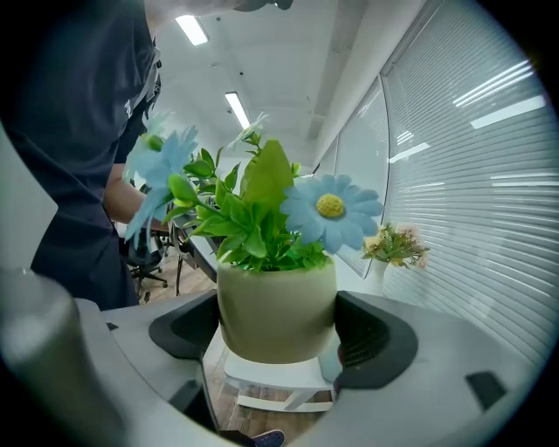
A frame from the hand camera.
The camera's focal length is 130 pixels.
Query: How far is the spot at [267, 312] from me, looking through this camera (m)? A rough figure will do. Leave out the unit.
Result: 0.07
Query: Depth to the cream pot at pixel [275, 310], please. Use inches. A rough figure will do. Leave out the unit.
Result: 3
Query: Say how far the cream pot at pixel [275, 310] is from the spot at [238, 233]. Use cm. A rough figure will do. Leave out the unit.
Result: 5
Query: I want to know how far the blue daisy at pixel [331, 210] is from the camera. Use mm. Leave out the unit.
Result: 81
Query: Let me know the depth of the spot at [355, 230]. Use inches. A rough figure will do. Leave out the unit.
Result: 3
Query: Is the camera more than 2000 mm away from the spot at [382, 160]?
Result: No.
